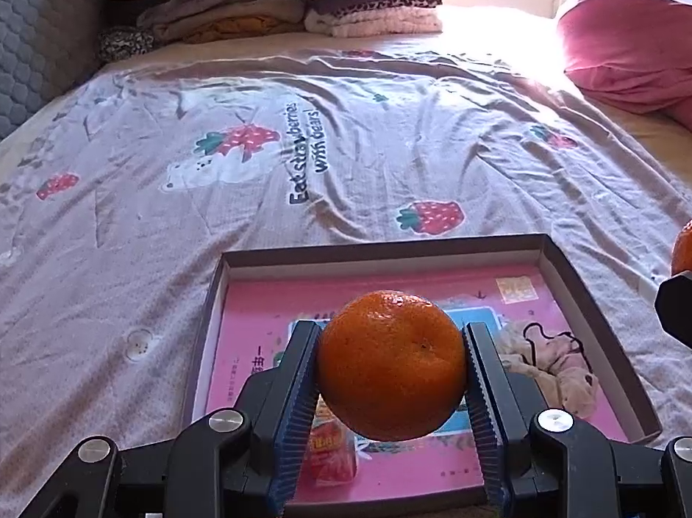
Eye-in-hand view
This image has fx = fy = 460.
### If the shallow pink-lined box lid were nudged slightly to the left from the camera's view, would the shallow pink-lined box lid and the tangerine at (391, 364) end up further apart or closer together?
Closer together.

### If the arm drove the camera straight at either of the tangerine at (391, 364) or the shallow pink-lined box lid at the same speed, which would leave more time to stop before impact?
The shallow pink-lined box lid.

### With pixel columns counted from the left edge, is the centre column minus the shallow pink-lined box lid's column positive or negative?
Negative.

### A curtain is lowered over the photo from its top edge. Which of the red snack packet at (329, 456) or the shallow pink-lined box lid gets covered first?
The shallow pink-lined box lid.

